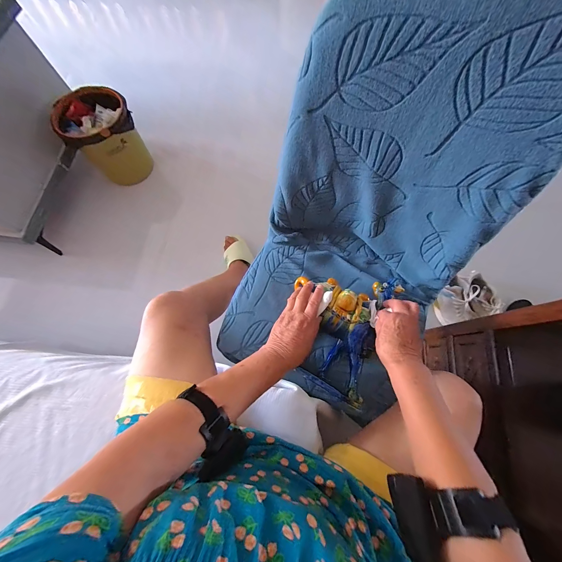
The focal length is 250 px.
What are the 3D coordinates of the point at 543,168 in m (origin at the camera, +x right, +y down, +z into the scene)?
(0.323, -0.138, 0.307)

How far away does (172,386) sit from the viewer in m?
0.427

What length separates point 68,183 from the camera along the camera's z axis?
111.3cm

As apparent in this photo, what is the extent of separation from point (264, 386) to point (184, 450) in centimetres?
13.4

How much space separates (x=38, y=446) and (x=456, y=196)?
2.985ft

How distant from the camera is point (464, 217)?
1.302 feet

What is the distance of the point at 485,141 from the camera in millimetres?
313

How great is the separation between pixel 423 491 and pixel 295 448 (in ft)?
0.542

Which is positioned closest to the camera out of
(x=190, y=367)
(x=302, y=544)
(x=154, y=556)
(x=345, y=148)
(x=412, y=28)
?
(x=154, y=556)

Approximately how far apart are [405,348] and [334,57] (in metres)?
0.399

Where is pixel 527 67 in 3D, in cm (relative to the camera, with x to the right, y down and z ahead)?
(24.8, -21.5, 25.1)

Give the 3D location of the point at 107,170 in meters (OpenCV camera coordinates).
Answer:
(-0.720, -0.457, 1.035)

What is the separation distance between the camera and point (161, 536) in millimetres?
183

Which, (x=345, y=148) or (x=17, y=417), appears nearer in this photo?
(x=345, y=148)

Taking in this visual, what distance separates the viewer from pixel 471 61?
26.4 cm

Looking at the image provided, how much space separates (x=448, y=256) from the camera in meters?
0.463

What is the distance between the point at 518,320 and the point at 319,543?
1.734 ft

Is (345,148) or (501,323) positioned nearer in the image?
(345,148)

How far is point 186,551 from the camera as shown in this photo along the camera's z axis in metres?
0.179

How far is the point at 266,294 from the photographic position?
0.554 meters

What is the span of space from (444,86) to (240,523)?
503mm

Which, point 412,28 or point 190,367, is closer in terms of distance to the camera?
point 412,28

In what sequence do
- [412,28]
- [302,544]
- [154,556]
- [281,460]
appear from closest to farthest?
[154,556] < [302,544] < [412,28] < [281,460]
